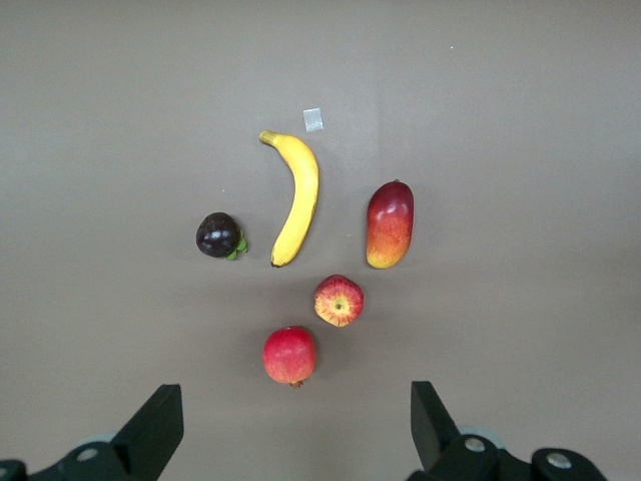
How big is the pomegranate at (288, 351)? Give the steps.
Real span ≈ 7.7 cm
Edges: (288, 327), (288, 383)
Span in the image = 383 - 327 = 56 px
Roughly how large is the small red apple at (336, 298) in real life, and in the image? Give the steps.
Real span ≈ 6.8 cm
Edges: (321, 283), (356, 318)
Span in the image = sqrt((356 - 321)^2 + (318 - 283)^2) = 49 px
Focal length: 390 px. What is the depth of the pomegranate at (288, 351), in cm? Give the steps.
Depth = focal length * real span / span in the image = 390 * 7.7 / 56 = 53.6 cm
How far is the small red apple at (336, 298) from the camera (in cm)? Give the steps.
Depth = focal length * real span / span in the image = 390 * 6.8 / 49 = 54.1 cm
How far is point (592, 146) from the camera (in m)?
0.549
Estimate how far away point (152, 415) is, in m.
0.126
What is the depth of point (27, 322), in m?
0.595
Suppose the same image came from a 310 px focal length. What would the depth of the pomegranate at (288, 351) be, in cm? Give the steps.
Depth = focal length * real span / span in the image = 310 * 7.7 / 56 = 42.6 cm
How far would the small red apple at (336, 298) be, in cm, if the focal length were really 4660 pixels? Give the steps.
Depth = focal length * real span / span in the image = 4660 * 6.8 / 49 = 646.7 cm
